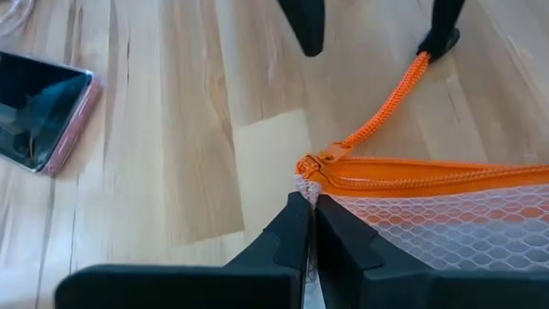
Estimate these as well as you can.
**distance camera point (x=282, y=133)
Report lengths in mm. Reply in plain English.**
Around 154 millimetres.

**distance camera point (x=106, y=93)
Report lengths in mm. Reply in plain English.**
Around 211 millimetres.

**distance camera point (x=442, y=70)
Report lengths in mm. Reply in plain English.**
Around 134 millimetres.

